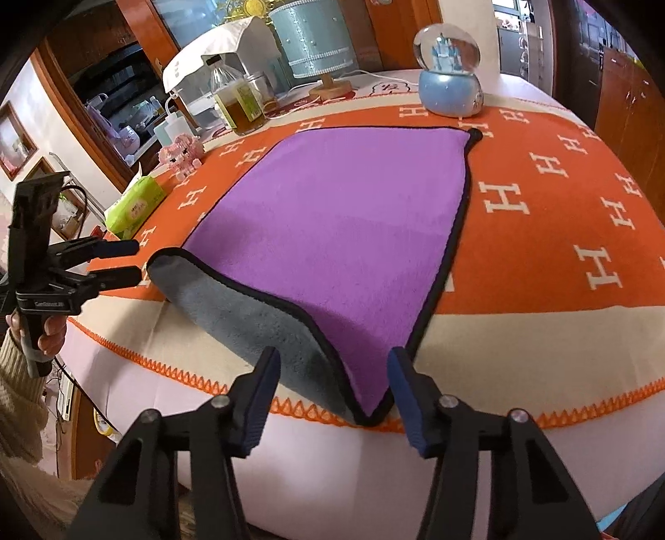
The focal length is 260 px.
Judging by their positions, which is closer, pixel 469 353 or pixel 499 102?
pixel 469 353

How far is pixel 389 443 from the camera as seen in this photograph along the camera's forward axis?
0.420 ft

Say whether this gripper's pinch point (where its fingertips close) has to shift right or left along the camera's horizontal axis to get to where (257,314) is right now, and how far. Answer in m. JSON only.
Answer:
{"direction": "left", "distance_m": 0.057}

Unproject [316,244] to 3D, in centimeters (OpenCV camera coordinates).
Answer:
(-1.5, -3.5, 21.6)

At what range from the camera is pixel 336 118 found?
14.32 inches

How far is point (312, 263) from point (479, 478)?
199mm

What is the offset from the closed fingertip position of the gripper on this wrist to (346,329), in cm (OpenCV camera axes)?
(0.8, -0.7, 4.0)

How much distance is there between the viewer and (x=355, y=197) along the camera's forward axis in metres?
0.231

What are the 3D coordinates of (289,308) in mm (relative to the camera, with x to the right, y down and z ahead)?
(-30, 16, 172)

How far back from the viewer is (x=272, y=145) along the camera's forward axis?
1.213 ft

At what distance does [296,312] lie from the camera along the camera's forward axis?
0.544ft

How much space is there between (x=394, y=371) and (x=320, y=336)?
47mm

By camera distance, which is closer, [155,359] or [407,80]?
[155,359]

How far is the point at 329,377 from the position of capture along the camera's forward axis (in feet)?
0.422

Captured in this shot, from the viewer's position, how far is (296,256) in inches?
8.46

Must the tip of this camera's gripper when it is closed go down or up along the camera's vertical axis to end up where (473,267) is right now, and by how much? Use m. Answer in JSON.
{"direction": "up", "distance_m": 0.050}

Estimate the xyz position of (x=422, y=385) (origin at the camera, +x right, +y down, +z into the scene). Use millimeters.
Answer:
(33, 38, 87)

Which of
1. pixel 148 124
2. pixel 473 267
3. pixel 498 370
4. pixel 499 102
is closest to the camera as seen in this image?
pixel 498 370

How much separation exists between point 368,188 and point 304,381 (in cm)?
18.4

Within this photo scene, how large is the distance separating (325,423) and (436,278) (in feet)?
0.405

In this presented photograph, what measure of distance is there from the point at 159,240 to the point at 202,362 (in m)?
0.248

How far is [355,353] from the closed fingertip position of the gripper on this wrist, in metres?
0.034

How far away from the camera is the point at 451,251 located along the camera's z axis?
6.94 inches

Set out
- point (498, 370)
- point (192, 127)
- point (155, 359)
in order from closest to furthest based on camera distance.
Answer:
point (498, 370) → point (155, 359) → point (192, 127)

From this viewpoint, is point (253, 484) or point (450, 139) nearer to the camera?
point (253, 484)

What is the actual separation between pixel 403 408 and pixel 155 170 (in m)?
0.879

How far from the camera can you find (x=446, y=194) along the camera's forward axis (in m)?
0.203
